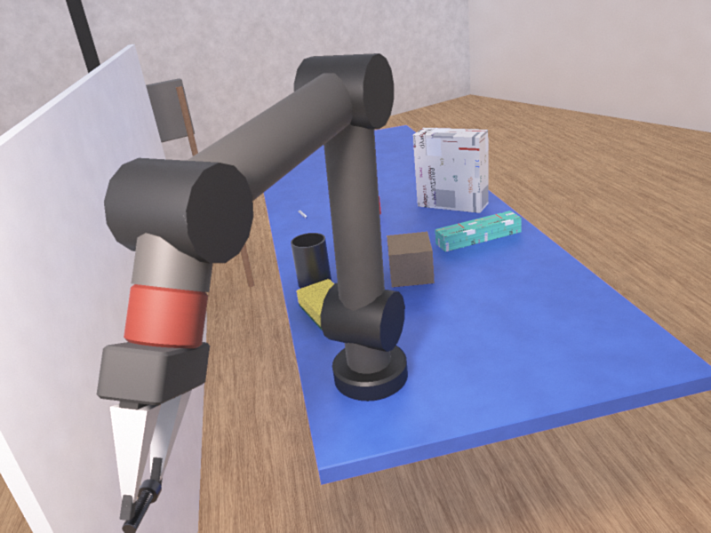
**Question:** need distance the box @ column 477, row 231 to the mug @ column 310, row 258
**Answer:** 37.4 centimetres

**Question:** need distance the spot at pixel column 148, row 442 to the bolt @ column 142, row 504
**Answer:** 6.6 centimetres

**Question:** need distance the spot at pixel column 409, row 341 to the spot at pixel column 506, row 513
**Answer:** 69.0 centimetres

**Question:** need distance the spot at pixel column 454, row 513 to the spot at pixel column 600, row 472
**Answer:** 39.2 centimetres

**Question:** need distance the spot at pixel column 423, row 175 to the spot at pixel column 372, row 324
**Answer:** 72.6 centimetres

